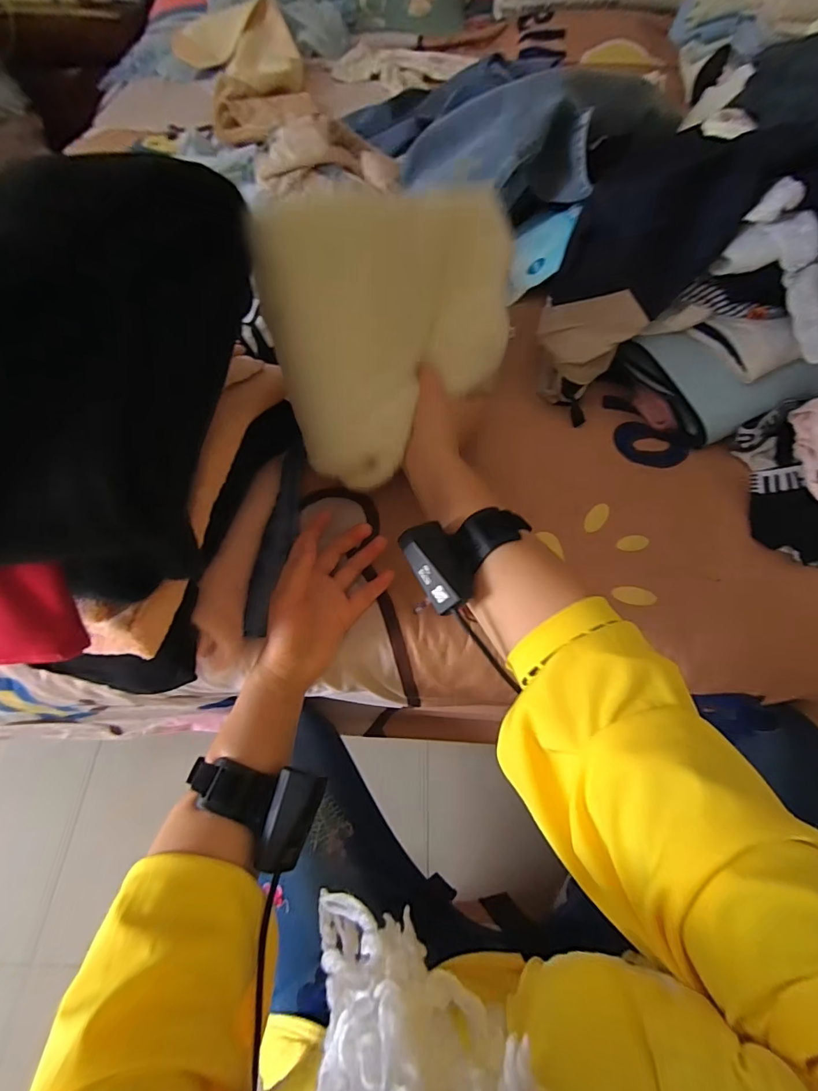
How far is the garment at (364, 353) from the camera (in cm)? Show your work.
Endpoints: (370, 187), (370, 490)
Actual span ≈ 28.8 cm
Apparent span = 490 - 187 = 303 px
Focal length ≈ 460 px
Depth = focal length · actual span / apparent span = 460 · 28.8 / 303 = 43.7 cm
